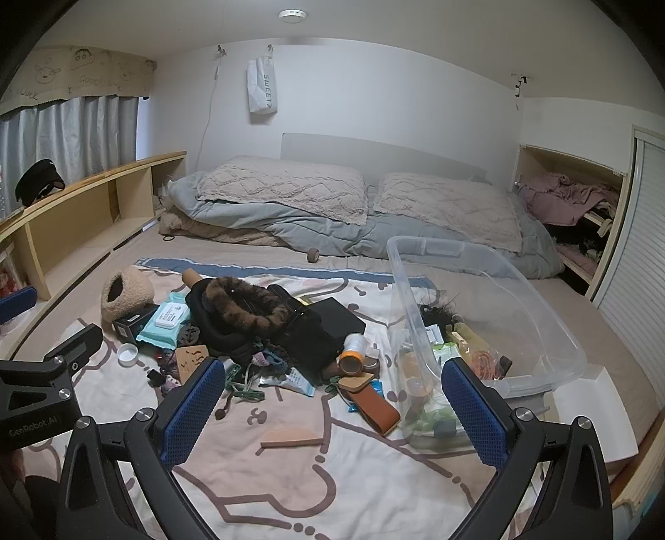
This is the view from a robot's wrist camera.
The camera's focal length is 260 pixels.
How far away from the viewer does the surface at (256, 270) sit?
73.2 centimeters

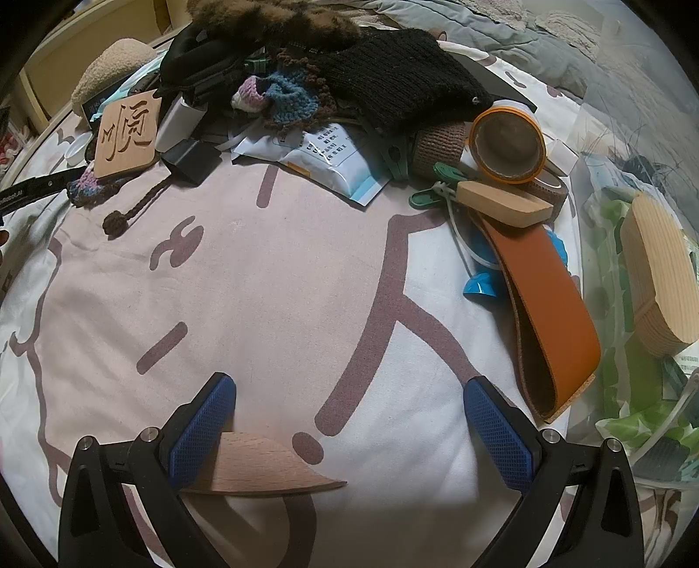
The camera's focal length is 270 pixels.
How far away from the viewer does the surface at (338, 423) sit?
9.3 centimeters

